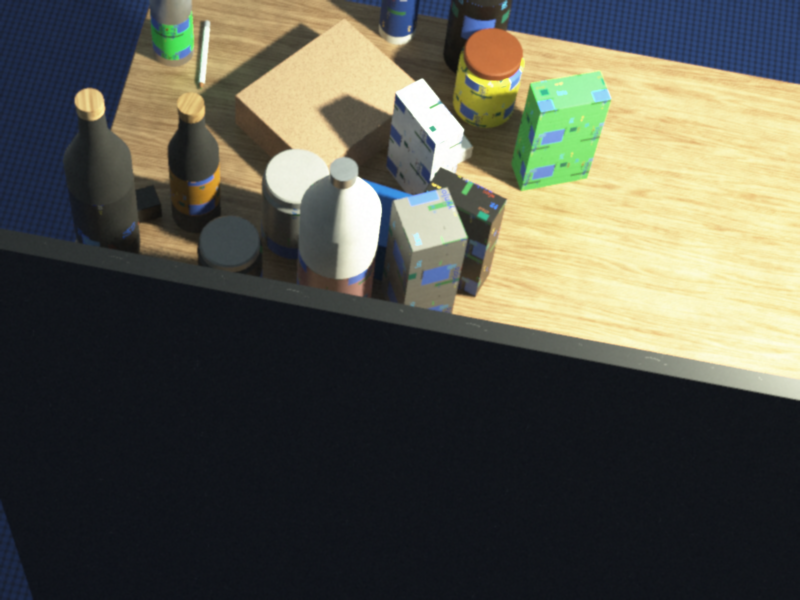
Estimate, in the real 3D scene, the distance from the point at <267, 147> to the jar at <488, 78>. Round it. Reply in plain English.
Going straight from the point at <267, 147> to the jar at <488, 78> covers 1 foot.
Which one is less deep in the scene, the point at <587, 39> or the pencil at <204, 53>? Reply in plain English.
Depth-wise, of the point at <587, 39> and the pencil at <204, 53>, the nearer is the pencil at <204, 53>.
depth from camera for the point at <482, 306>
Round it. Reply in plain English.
Measured from the camera, the point at <482, 306> is 7 feet away.
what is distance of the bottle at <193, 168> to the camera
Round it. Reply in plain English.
The bottle at <193, 168> is at a depth of 7 feet.
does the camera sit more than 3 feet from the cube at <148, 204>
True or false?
True.
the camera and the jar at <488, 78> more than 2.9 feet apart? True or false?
True.
